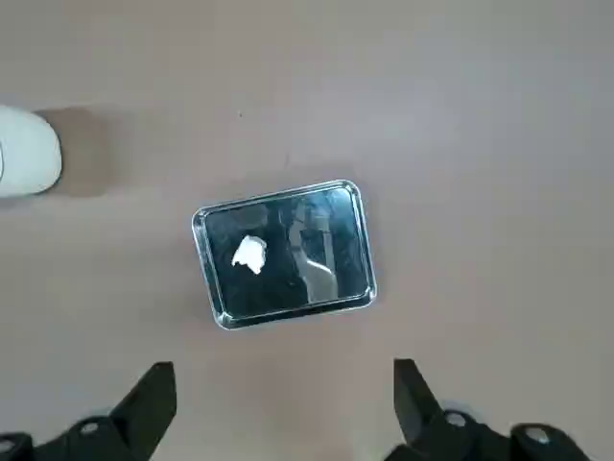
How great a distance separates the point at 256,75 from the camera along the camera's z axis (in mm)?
557

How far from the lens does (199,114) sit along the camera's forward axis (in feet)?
1.869

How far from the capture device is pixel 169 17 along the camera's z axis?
1.804 feet

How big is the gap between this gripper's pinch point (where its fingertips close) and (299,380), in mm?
515

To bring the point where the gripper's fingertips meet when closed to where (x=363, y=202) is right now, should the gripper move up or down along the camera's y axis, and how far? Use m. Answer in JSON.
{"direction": "up", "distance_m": 0.101}

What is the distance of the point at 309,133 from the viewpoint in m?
0.567

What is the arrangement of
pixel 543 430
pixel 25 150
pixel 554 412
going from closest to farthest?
pixel 543 430
pixel 25 150
pixel 554 412

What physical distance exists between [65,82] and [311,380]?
0.620 meters

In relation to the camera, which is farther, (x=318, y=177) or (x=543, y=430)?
(x=318, y=177)

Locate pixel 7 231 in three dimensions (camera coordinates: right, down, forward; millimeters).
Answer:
(-500, 0, 612)

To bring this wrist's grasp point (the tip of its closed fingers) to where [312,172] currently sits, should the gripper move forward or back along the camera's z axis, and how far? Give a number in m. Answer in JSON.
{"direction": "forward", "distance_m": 0.421}

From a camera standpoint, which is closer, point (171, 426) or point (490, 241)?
point (490, 241)

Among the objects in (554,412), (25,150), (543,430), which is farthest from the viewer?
(554,412)

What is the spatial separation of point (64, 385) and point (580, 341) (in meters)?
0.879

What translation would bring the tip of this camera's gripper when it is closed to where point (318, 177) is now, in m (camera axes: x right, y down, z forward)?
(0.024, -0.140, 0.421)

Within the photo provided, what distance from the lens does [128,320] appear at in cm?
62.7

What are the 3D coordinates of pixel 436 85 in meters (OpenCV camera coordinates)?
(0.191, -0.217, 0.548)

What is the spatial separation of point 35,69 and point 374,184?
55.2cm

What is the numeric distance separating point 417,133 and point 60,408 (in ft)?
2.524

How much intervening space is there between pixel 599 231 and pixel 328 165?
43.1cm

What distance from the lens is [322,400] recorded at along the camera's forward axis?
63.5cm

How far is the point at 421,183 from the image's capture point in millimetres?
571

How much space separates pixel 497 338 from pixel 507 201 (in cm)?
22.4

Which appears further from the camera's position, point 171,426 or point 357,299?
point 171,426

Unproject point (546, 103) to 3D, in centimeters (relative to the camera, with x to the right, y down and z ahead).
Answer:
(35.2, -19.1, 54.5)

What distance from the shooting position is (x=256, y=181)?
582 millimetres

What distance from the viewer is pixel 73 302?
626 millimetres
